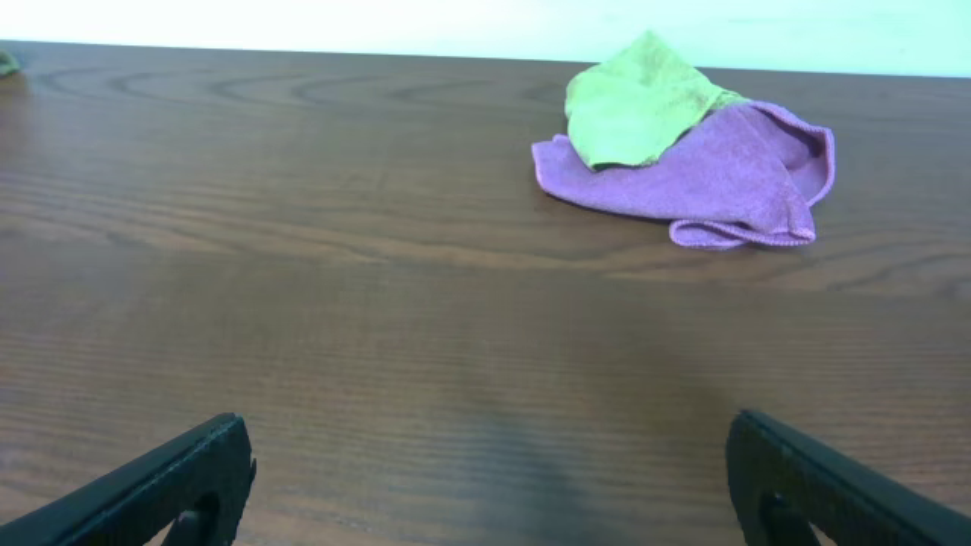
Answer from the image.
Distance, please: fingertips to the green cloth at x=642, y=97. Give it in centimetres. Round it. Reply in plain English.
About 39 cm straight-line.
